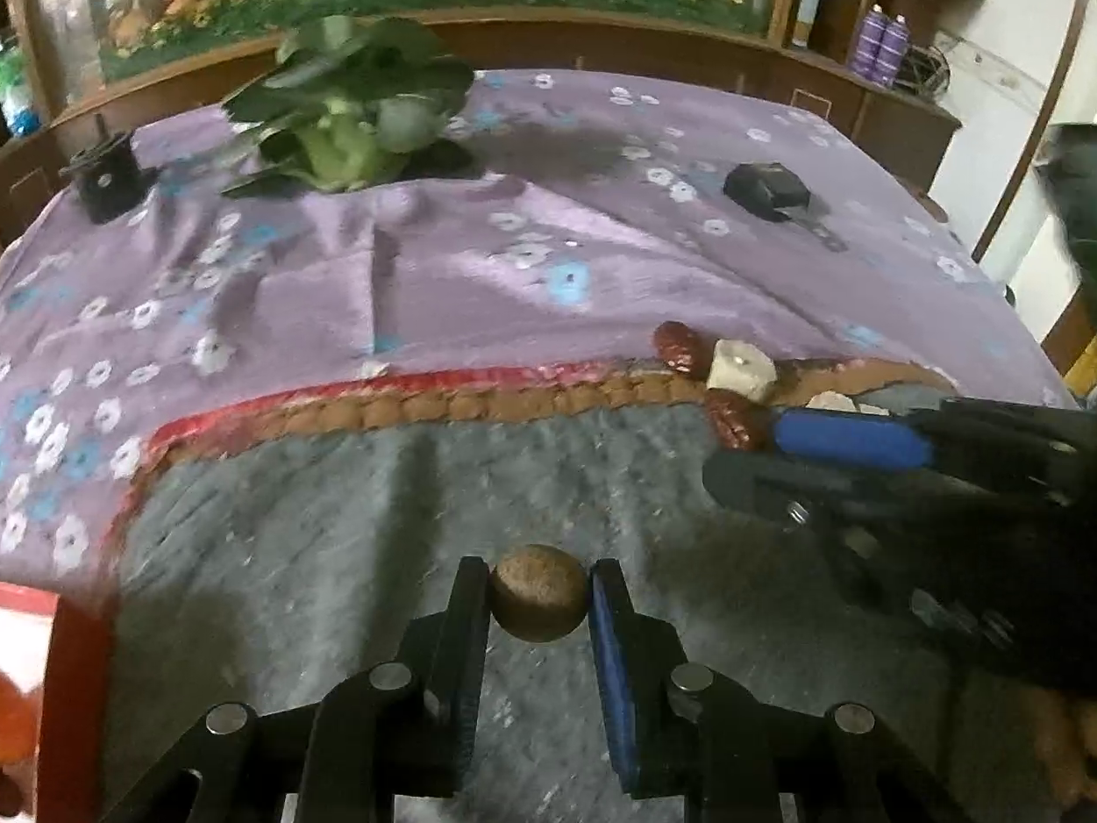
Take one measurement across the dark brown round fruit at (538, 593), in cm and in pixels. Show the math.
Actual span ~ 2.1 cm
Endpoints: (538, 545), (538, 641)
Span in pixels = 641 - 545 = 96 px
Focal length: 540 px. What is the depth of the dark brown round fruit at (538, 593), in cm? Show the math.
Distance = focal length * actual span / span in pixels = 540 * 2.1 / 96 = 11.8 cm
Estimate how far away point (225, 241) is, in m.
0.274
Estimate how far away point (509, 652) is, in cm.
14.9
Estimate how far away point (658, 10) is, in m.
0.933
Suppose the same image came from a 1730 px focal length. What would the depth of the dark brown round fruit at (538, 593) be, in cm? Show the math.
Distance = focal length * actual span / span in pixels = 1730 * 2.1 / 96 = 37.8 cm
